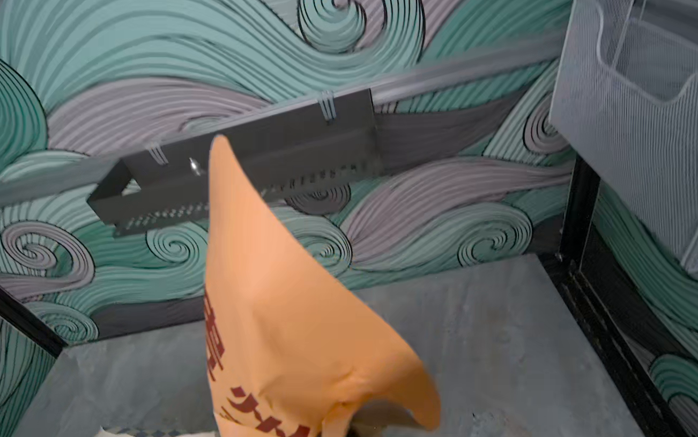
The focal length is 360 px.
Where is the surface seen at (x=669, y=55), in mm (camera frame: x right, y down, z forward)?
(280, -133, 338)

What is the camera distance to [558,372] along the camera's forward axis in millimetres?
551

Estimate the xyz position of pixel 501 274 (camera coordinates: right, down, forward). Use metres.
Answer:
(0.295, 0.103, 0.712)

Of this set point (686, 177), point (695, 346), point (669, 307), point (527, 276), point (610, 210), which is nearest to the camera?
point (686, 177)

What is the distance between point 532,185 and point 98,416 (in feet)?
3.054

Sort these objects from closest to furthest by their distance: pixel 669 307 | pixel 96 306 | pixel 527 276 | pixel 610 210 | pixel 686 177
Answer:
1. pixel 686 177
2. pixel 669 307
3. pixel 610 210
4. pixel 527 276
5. pixel 96 306

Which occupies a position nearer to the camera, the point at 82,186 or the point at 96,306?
the point at 82,186

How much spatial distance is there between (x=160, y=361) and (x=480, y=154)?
74.9 centimetres

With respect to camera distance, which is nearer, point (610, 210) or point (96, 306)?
point (610, 210)

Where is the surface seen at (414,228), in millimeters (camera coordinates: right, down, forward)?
(127, 21, 713)

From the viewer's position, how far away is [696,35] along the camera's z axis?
36.2 centimetres

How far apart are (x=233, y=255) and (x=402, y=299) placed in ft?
2.167

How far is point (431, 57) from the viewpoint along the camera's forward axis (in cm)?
52.7

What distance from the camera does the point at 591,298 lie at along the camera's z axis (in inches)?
26.49

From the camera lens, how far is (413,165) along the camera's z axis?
635 mm

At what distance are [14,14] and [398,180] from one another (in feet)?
1.940

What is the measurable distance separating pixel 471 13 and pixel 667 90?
248mm

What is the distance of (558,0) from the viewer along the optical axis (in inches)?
19.43

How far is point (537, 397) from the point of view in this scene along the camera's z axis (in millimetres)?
529

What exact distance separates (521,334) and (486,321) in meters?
0.058

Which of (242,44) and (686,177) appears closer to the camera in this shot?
(686,177)

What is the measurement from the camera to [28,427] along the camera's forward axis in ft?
2.302

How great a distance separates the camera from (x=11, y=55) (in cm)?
50.8
